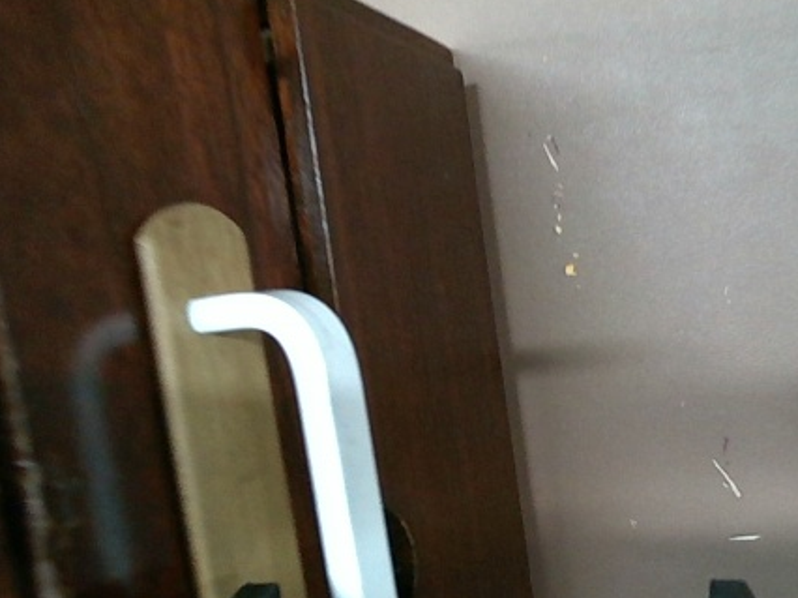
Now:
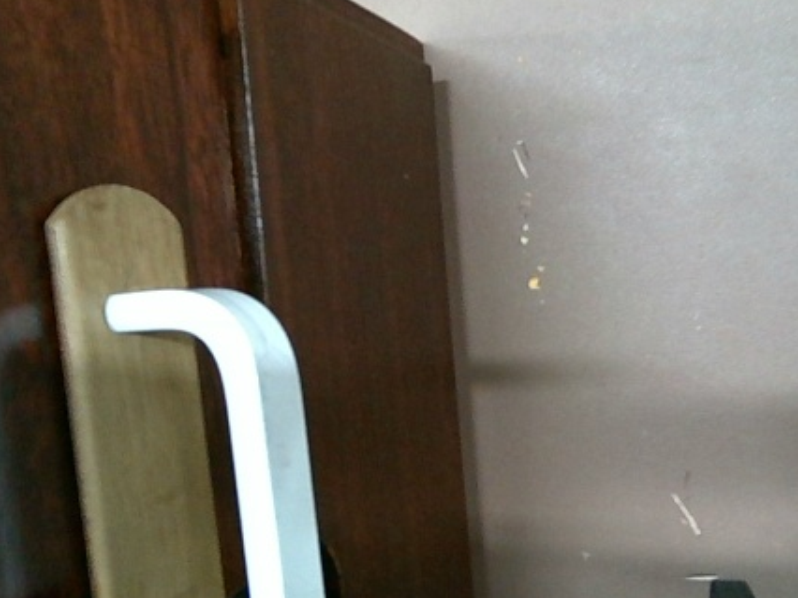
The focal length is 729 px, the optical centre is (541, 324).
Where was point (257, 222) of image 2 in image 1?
[323, 225]
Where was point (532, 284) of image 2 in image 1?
[569, 270]
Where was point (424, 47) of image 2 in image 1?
[453, 54]
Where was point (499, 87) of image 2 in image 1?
[526, 86]
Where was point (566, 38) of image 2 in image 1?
[588, 36]
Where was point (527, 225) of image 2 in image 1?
[560, 215]
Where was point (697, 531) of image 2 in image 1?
[738, 494]
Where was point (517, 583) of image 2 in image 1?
[570, 553]
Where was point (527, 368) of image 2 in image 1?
[568, 349]
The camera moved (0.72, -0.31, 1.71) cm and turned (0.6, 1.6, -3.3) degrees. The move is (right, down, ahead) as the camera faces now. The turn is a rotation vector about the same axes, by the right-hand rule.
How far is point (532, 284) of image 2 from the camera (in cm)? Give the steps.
Same point in image 1: (569, 270)
Lens distortion: small
Without the rotation = (569, 270) rotated by (-0.6, -1.6, 3.3) degrees = (551, 279)
Disparity in x = 551 - 532 = 19 px
Pixels from centre = 551 - 541 = 10 px
Depth = (focal length * move right - pixels from centre * move ahead) / disparity = (729 * 0.72 - 10 * 1.71) / 19 = (524.88 - 17.1) / 19 = 507.78 / 19 = 26.7 cm
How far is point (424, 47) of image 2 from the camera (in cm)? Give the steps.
Same point in image 1: (453, 54)
Lens distortion: small
Without the rotation = (453, 54) rotated by (-0.6, -1.6, 3.3) degrees = (448, 57)
Disparity in x = 448 - 424 = 24 px
Pixels from centre = 448 - 541 = -93 px
Depth = (focal length * move right - pixels from centre * move ahead) / disparity = (729 * 0.72 - (-93) * 1.71) / 24 = (524.88 - (-159.03)) / 24 = 683.91 / 24 = 28.5 cm
